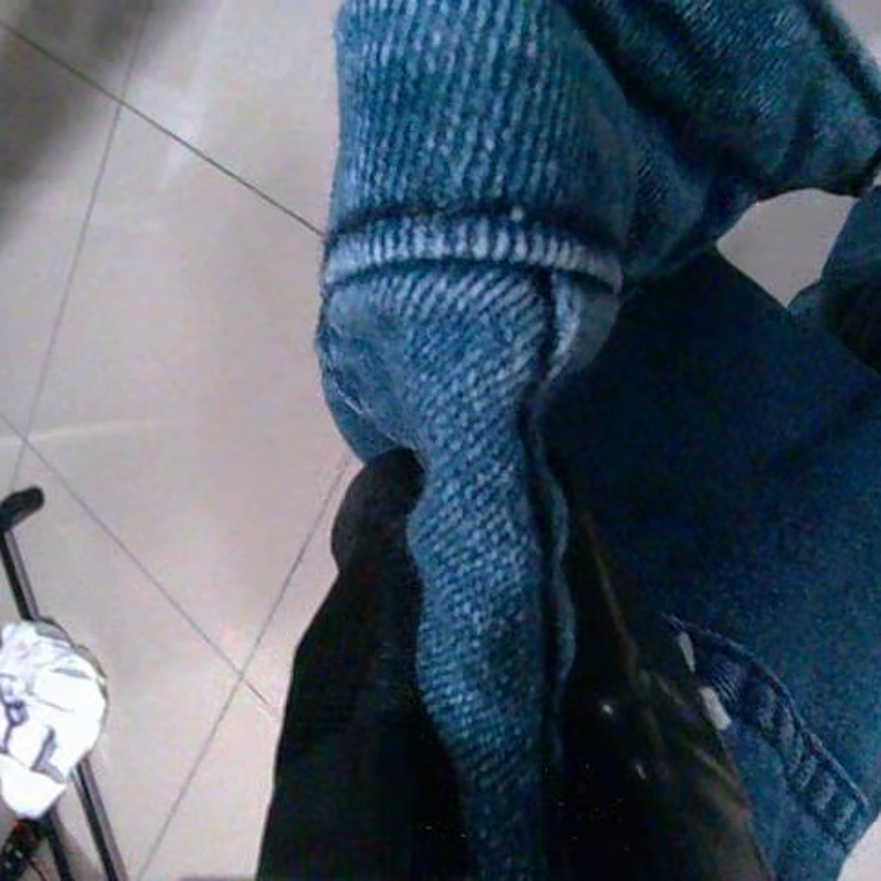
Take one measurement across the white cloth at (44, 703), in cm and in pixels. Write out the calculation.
Real size ≈ 29.6 cm
Endpoints: (44, 623), (44, 812)
Apparent size = 812 - 623 = 189 px
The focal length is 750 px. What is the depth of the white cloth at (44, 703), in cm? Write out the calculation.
Distance = focal length · real size / apparent size = 750 · 29.6 / 189 = 117.5 cm
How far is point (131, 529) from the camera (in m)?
1.003
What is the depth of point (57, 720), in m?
1.080
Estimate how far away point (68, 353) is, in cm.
103.5
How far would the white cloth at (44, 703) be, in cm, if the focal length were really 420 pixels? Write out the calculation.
Distance = focal length · real size / apparent size = 420 · 29.6 / 189 = 65.8 cm
